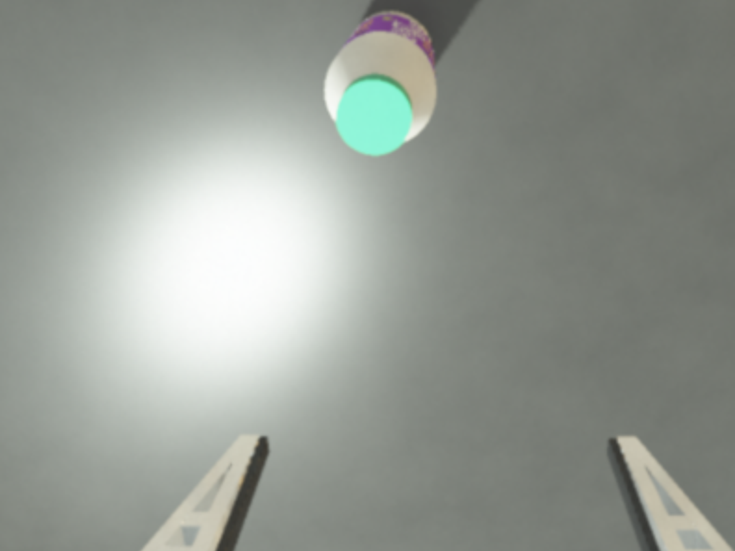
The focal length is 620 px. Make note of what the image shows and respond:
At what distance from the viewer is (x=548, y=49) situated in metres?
0.353

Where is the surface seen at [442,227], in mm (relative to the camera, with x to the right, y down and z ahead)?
(51, -34, 417)

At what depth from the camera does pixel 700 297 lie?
42.8 centimetres

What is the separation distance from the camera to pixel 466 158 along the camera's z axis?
0.392 metres

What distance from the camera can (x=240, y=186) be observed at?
1.360ft

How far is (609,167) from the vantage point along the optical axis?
38.6 centimetres

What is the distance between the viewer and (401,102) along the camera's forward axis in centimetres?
23.6

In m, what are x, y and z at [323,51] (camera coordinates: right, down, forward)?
(-0.026, -0.136, 0.366)

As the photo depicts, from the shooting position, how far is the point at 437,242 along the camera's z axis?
16.66 inches

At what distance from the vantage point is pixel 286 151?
1.311ft
